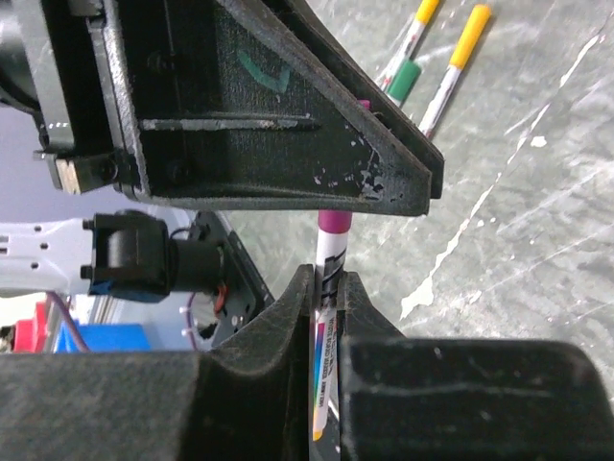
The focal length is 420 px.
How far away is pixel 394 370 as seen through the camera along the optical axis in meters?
0.033

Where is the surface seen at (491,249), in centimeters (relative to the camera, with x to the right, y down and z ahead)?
(11.7, 1.2, 25.3)

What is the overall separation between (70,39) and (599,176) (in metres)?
0.238

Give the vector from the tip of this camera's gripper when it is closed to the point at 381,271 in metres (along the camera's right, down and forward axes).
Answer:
(0.049, 0.014, 0.175)

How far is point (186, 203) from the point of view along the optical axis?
0.411 feet

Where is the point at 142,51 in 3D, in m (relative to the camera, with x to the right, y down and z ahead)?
(-0.042, -0.046, 0.111)

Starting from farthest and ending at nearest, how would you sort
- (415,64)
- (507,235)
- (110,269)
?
(110,269) → (415,64) → (507,235)

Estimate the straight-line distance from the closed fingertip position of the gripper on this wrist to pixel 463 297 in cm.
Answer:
15.1

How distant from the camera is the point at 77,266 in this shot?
1.316 ft

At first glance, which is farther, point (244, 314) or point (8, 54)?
point (244, 314)

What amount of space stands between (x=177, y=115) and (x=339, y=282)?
68 mm

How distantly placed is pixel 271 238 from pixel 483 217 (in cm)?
24.7

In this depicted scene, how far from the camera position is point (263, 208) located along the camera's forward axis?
0.402 feet

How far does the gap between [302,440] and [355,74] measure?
0.097 meters

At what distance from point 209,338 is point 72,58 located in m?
0.459

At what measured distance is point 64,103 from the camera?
0.115 meters

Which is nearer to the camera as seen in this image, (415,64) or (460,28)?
(460,28)

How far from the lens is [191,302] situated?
56.8 cm

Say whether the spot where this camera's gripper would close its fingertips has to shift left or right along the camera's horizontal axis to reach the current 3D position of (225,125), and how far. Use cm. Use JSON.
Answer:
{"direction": "left", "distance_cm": 3.2}

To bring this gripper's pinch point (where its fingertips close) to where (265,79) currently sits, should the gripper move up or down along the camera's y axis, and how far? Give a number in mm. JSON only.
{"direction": "up", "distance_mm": 58}

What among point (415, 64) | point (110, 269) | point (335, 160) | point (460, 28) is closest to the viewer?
point (335, 160)

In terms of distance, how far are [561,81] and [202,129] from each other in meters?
0.216

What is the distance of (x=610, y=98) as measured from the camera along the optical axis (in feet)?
0.678

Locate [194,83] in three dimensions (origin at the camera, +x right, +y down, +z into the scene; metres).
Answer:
(-0.031, -0.041, 0.120)

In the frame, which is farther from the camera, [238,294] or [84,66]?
[238,294]

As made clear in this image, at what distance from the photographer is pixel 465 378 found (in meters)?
0.032

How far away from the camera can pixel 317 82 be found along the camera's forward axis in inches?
4.14
